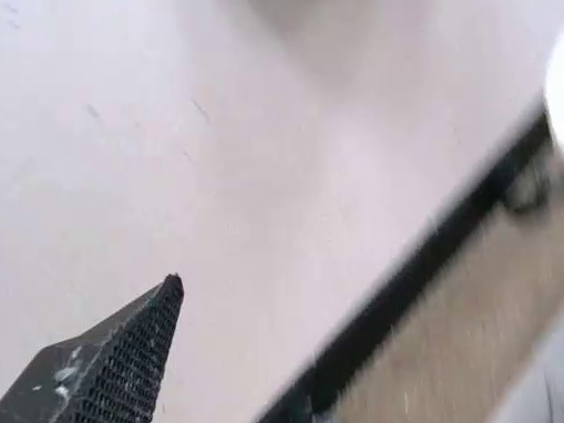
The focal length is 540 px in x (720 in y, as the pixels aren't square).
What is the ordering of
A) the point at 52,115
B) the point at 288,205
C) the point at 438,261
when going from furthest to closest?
the point at 438,261, the point at 288,205, the point at 52,115

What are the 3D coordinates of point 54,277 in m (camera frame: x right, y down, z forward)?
(-0.172, 0.039, 0.440)

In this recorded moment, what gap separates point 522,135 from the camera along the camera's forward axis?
0.714 metres

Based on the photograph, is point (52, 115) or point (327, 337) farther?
point (327, 337)

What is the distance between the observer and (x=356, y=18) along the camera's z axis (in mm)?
540

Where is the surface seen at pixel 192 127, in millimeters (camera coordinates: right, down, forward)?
(-73, -53, 475)

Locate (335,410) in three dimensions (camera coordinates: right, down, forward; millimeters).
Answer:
(62, 170, 603)

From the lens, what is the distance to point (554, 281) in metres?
0.601

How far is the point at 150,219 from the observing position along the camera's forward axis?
0.470 meters

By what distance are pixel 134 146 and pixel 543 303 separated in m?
0.459

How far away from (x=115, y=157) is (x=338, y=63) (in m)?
0.222

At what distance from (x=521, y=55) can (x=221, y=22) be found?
16.81 inches

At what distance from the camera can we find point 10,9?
1.297 ft

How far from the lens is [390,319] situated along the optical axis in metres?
0.632

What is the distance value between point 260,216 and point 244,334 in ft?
0.297

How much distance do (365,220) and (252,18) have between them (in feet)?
0.690

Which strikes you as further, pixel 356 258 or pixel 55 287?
pixel 356 258

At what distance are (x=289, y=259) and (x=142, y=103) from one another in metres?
0.185

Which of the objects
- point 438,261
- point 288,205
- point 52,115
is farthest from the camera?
point 438,261

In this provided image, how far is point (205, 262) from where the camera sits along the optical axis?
0.503 meters

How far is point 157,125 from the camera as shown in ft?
1.509

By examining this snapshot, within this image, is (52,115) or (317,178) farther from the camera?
(317,178)

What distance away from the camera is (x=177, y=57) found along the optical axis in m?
0.458
